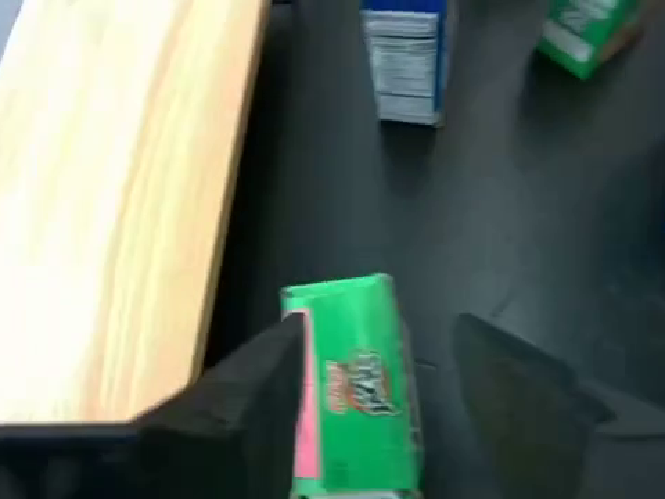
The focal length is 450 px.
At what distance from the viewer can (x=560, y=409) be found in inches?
2.46

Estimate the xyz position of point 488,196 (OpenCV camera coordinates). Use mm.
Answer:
(100, -34, 285)

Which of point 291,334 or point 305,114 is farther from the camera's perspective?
point 305,114

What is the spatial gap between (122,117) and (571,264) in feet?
0.98

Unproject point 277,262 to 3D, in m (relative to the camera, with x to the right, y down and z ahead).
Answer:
(-0.036, 0.009, 0.295)

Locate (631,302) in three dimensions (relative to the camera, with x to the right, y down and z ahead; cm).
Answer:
(17.1, 3.1, 25.2)

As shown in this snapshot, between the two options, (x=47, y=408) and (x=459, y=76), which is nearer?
(x=47, y=408)

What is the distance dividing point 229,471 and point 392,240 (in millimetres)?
240

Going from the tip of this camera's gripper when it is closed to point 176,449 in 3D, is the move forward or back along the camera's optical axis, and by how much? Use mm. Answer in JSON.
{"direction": "back", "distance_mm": 68}

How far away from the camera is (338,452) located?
0.14m

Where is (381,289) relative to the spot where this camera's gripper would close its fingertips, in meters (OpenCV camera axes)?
(0.005, -0.006, 0.045)

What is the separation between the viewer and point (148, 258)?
262 mm

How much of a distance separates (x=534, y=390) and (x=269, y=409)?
42 millimetres

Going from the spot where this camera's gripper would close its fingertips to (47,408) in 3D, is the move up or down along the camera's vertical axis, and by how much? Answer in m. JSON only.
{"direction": "down", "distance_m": 0.066}

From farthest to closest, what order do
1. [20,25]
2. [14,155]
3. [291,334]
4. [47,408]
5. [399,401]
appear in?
[20,25], [14,155], [47,408], [399,401], [291,334]

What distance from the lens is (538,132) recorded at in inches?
11.55

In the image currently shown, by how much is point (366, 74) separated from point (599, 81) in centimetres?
15.9

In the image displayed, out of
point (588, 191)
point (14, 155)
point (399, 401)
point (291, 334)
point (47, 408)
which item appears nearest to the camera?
point (291, 334)

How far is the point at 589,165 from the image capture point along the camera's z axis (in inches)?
11.06

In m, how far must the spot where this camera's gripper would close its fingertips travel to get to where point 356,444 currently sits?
0.05

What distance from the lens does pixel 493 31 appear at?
0.32 meters

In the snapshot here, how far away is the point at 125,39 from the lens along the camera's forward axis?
1.046 ft

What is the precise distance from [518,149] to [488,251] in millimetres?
74

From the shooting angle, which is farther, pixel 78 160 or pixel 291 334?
pixel 78 160

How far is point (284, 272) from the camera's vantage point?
292 millimetres

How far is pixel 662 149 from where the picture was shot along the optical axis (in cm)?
27.6

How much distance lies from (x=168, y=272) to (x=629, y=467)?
0.802 feet
